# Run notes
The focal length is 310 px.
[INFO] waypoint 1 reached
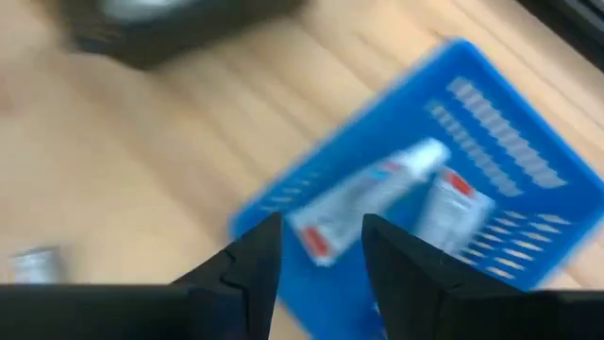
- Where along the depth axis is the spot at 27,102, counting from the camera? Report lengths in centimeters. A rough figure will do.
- 20 centimeters.
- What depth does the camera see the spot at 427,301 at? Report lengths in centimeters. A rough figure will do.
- 6 centimeters.
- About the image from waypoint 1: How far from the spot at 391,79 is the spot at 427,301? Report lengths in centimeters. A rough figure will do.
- 18 centimeters.
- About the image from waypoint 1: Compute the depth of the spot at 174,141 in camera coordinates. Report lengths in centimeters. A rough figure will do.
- 20 centimeters.
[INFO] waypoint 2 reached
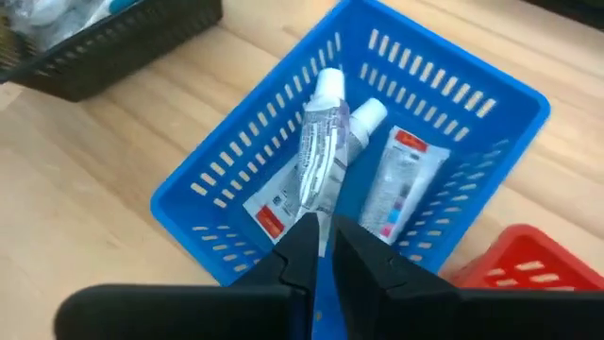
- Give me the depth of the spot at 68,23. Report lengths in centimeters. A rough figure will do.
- 21 centimeters.
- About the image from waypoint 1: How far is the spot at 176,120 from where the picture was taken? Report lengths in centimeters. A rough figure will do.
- 20 centimeters.
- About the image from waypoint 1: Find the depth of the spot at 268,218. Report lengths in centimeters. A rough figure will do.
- 10 centimeters.
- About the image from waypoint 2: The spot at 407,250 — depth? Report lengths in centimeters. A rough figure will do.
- 15 centimeters.
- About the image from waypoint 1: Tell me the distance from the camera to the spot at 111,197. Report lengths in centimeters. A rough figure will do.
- 19 centimeters.
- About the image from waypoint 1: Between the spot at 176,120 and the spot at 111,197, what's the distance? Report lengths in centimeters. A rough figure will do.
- 6 centimeters.
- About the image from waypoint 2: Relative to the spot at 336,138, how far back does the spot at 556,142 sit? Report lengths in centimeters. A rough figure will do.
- 4 centimeters.
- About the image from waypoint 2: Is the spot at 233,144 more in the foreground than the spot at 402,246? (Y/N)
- N.
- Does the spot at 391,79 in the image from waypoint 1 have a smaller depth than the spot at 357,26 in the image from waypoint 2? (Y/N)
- N.
